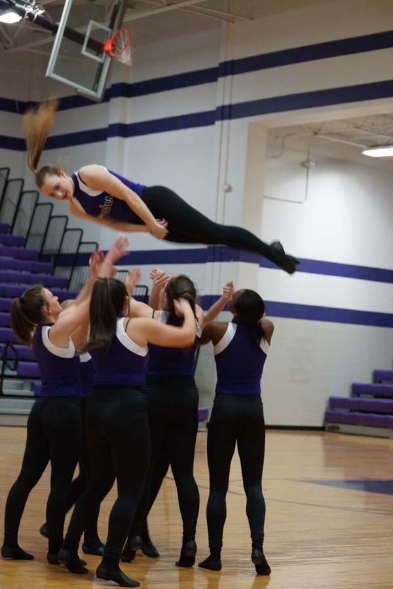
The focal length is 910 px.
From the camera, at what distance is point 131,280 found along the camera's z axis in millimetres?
5484

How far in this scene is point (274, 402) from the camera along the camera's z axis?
16.9 m

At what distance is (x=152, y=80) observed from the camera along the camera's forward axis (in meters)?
17.4

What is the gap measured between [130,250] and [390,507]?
32.3ft

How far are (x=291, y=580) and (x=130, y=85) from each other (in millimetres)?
13884

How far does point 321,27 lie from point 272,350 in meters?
5.82

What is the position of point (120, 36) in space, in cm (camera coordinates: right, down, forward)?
(-89, -304, 1072)

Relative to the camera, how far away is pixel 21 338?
5500 mm

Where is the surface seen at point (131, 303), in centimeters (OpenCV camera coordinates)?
(-41, 6, 573)

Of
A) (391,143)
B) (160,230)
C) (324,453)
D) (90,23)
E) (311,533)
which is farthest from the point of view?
(391,143)

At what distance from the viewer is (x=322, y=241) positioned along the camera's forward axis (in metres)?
17.8

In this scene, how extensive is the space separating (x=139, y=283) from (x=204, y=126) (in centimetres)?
338

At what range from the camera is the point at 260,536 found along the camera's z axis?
5625mm

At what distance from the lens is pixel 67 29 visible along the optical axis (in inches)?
399

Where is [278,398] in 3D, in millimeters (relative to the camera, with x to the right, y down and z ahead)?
(1515, 1940, 16891)

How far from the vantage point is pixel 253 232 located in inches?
595

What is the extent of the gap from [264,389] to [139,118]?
5755 mm

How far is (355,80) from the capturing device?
13.8 meters

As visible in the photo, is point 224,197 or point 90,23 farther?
point 224,197

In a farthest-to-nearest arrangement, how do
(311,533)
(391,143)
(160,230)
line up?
(391,143) > (311,533) > (160,230)

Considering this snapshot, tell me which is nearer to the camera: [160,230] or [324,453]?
[160,230]

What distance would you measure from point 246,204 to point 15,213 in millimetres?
6132
